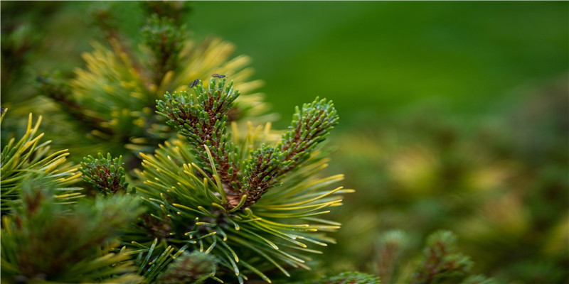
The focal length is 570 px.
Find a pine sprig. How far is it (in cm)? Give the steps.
Position in the image: (225, 153)
Edges: (156, 112), (309, 155)
Size in pixels = √((309 - 156)² + (155 - 112)²) = 159 px
Physical size ≈ 6.0 cm
Distance from the camera = focal length × physical size / size in pixels = 570 × 6.0 / 159 = 21.5 cm
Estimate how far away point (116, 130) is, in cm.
27.4
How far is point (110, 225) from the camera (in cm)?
17.9
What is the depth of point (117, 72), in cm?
28.1
